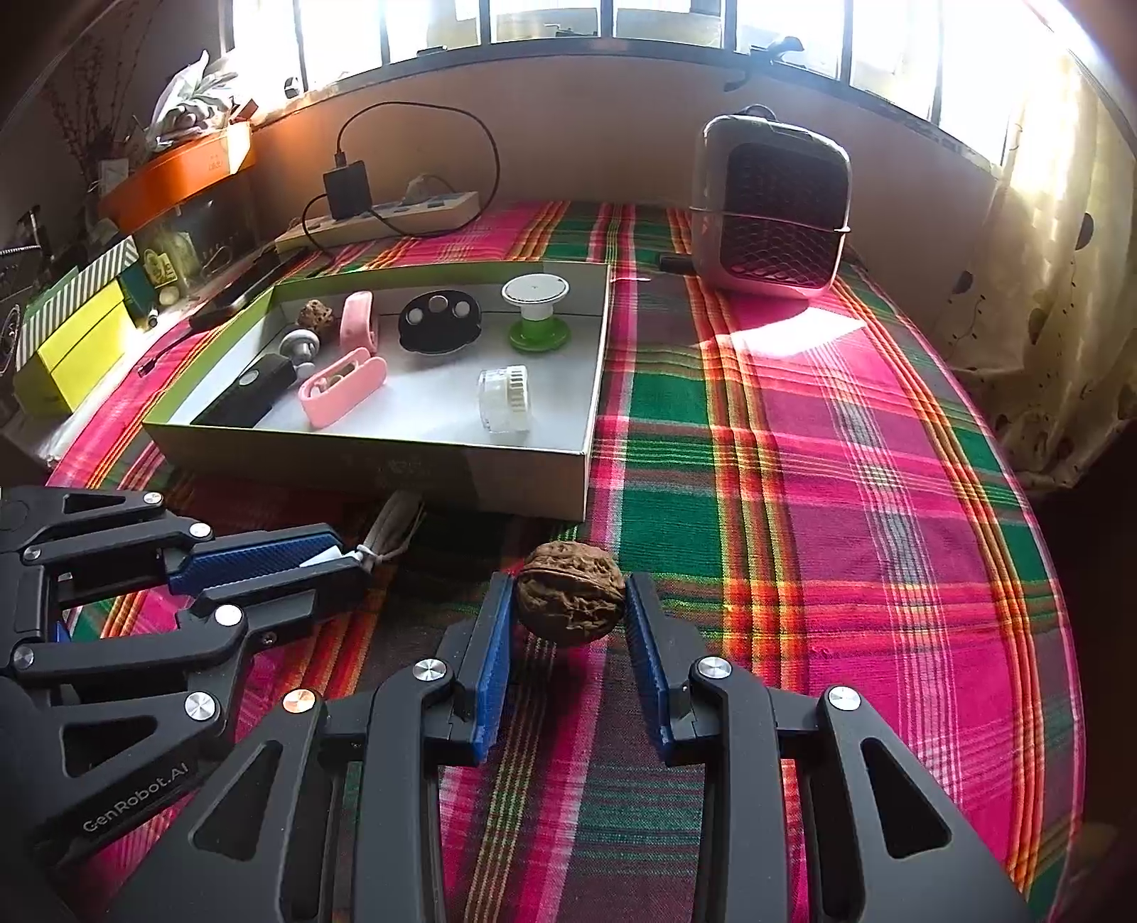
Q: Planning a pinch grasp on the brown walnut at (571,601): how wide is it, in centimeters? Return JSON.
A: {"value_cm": 2.9}
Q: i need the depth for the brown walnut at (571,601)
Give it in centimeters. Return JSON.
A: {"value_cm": 10.8}
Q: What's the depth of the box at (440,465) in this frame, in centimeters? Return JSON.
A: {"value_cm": 14.0}
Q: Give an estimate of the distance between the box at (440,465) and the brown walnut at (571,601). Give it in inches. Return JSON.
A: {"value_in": 2.5}
